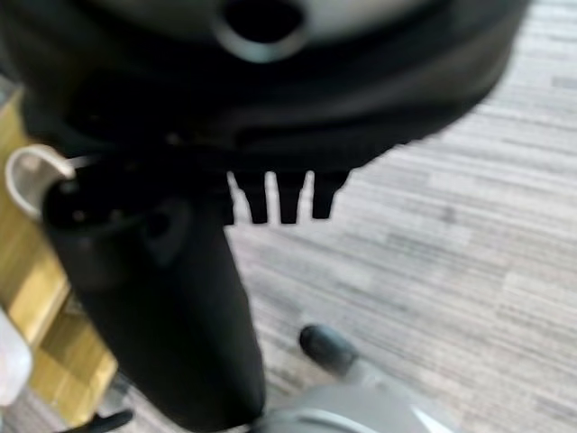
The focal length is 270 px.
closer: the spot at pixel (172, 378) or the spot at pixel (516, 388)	spot at pixel (172, 378)
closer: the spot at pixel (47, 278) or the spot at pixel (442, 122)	spot at pixel (442, 122)
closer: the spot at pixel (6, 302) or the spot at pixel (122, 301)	spot at pixel (122, 301)
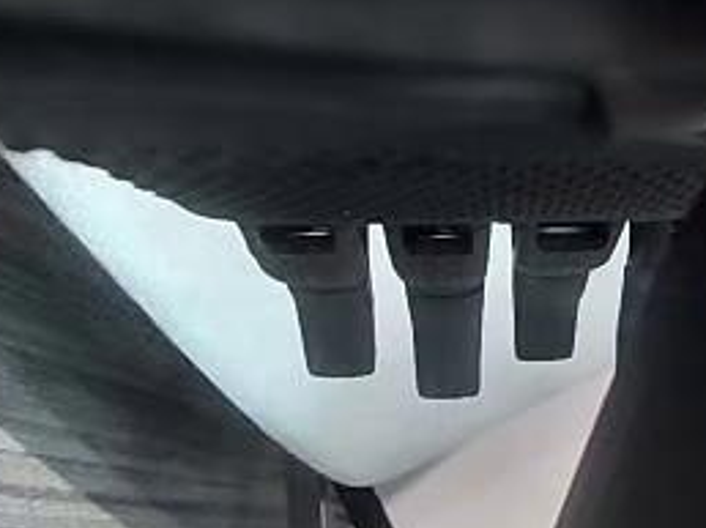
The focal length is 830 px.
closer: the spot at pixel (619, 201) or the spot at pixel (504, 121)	spot at pixel (504, 121)
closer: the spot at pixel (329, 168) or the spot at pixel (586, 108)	spot at pixel (586, 108)
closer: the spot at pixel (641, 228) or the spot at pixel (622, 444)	spot at pixel (622, 444)
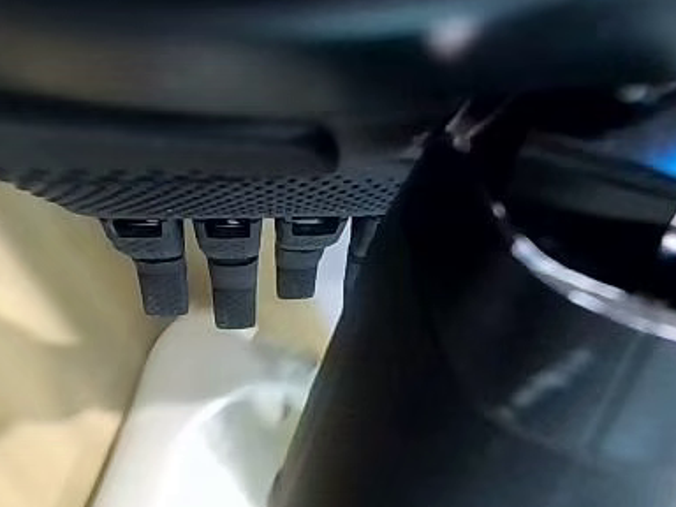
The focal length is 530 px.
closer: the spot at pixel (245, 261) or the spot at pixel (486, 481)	spot at pixel (486, 481)
